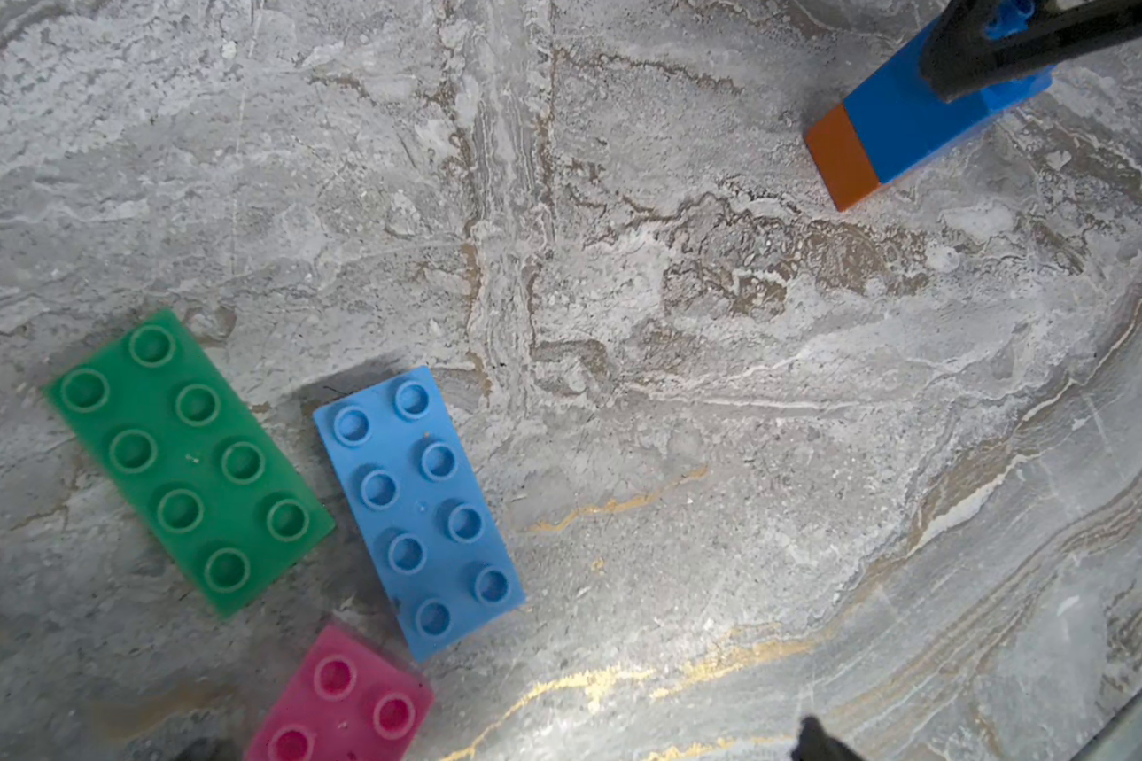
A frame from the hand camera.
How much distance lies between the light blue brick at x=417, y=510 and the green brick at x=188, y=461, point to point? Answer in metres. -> It comes to 0.05 m.
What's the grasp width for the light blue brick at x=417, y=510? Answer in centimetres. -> Probably around 3 cm.
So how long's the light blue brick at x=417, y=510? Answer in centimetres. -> Around 6 cm long.
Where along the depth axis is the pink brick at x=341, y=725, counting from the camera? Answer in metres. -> Depth: 0.14 m.
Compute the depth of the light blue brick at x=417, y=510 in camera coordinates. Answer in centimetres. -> The depth is 15 cm.
